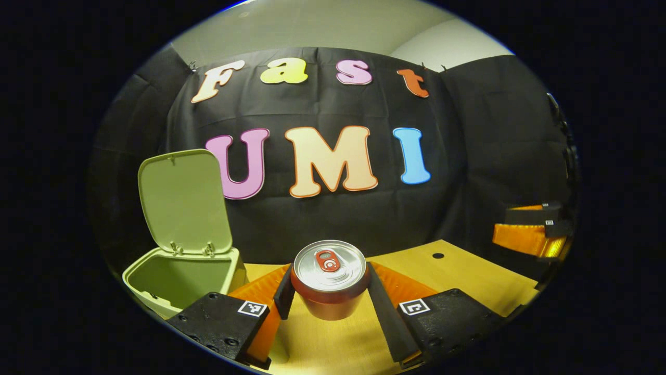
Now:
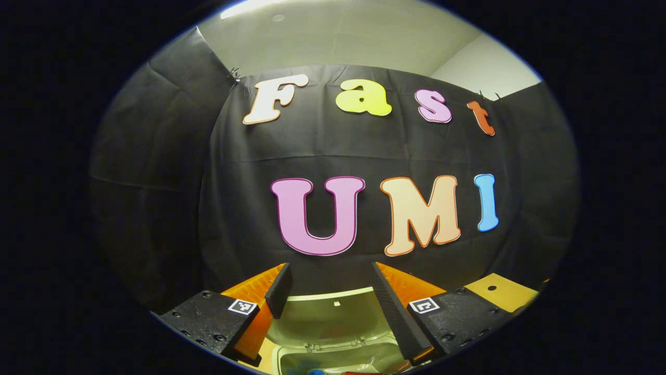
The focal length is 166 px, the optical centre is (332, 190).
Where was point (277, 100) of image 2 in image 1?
[217, 82]
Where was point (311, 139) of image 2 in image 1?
[235, 106]
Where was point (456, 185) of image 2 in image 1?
[368, 135]
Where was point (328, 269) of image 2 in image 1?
[248, 212]
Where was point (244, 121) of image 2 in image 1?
[192, 100]
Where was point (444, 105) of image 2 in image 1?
[366, 71]
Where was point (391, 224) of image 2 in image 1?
[294, 167]
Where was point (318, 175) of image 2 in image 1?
[236, 131]
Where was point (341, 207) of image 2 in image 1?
[252, 153]
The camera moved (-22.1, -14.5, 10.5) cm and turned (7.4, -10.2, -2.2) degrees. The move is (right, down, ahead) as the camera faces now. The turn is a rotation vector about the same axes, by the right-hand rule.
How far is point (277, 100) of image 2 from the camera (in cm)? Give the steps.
Match in image 1: (217, 82)
Lens distortion: too large to triangulate
Depth by eye ≈ 58.0 cm
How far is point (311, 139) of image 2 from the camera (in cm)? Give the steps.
Match in image 1: (235, 106)
Lens distortion: too large to triangulate
Depth by eye ≈ 55.5 cm
